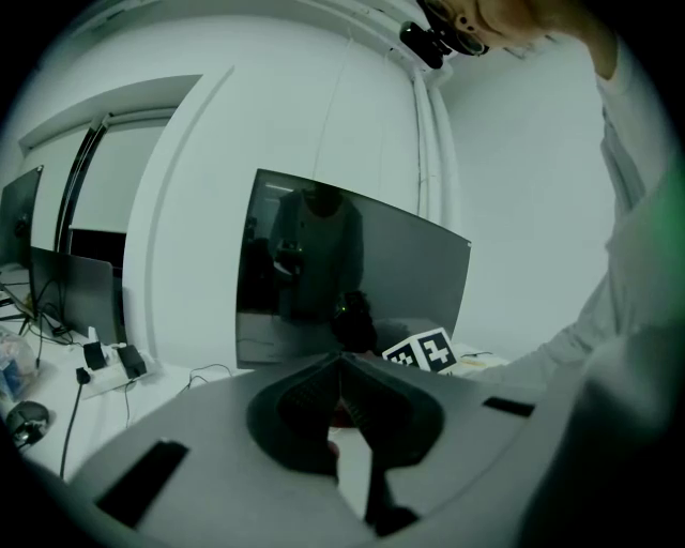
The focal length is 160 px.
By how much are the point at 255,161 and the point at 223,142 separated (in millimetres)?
137

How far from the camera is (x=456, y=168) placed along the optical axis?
71.8cm

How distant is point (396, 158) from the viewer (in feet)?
2.141

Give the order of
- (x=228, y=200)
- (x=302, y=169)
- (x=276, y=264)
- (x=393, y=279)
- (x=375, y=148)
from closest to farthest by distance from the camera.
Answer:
(x=276, y=264), (x=393, y=279), (x=228, y=200), (x=302, y=169), (x=375, y=148)

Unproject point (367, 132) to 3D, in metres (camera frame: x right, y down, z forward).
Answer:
(0.122, -0.638, 0.582)

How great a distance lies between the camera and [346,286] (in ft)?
1.023

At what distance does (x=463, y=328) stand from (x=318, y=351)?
34.66 inches

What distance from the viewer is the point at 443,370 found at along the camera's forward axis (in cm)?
16.5

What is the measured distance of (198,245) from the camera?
376mm

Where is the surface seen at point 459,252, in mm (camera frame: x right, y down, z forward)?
(361, -67, 423)

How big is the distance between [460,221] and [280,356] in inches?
45.08

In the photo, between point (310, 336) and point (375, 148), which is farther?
point (375, 148)

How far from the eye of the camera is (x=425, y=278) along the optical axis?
0.384m

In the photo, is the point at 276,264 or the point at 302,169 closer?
the point at 276,264

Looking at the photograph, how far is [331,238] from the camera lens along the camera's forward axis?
29.0cm

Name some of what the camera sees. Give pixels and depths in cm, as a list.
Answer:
- monitor (353,268): 31.3 cm

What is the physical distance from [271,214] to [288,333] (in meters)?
0.214

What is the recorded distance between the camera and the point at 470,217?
2.592ft
